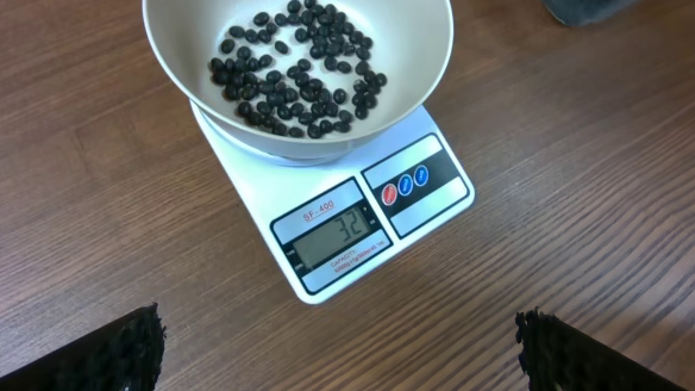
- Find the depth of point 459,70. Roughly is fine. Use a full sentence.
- In camera coordinates, point 459,70 has a depth of 34 cm.
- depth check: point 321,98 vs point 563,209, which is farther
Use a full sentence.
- For point 321,98 versus point 563,209, the deeper object is point 563,209.
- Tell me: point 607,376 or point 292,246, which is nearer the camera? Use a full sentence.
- Of point 607,376 and point 292,246, the camera is closer to point 607,376.
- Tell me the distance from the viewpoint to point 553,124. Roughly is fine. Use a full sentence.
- The range from the camera to point 553,124 is 34 cm.
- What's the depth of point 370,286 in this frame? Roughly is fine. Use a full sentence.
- Point 370,286 is at a depth of 28 cm.
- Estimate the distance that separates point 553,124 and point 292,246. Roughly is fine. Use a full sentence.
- The real-world distance between point 553,124 and point 292,246 is approximately 25 cm.
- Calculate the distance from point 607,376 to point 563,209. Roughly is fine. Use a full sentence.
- A straight line from point 607,376 to point 563,209 would be 28 cm long.
